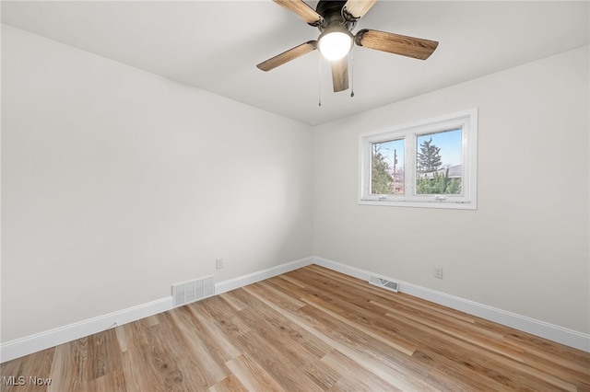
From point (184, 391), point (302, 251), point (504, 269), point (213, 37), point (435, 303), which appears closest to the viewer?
point (184, 391)

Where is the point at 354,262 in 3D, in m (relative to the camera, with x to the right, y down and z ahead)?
(0.86, 0.97, 3.26)

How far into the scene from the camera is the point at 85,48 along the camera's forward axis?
6.01 ft

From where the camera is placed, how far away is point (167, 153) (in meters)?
2.31

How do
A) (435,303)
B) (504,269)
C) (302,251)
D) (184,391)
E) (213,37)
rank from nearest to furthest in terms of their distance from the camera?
(184,391)
(213,37)
(504,269)
(435,303)
(302,251)

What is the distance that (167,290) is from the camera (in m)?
2.32

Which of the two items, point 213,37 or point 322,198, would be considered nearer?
point 213,37

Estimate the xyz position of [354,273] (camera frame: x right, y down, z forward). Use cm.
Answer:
(86, 112, 324)

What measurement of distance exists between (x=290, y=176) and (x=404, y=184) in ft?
5.28

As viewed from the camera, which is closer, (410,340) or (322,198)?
(410,340)

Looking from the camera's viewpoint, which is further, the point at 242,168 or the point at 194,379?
the point at 242,168

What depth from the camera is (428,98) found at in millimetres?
2562

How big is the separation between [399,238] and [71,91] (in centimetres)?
355

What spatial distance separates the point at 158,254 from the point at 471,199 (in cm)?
323

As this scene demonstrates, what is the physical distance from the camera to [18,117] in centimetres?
164

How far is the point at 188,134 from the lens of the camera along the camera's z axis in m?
2.45

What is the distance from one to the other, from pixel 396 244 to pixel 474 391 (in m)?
1.57

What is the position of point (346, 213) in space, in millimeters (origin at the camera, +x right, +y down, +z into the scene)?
(773, 271, 3389)

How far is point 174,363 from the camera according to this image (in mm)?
1603

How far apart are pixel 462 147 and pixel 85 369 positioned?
3.76 m

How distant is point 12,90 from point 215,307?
2.40 m

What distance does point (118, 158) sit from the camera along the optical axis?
2035mm

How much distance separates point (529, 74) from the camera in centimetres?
196
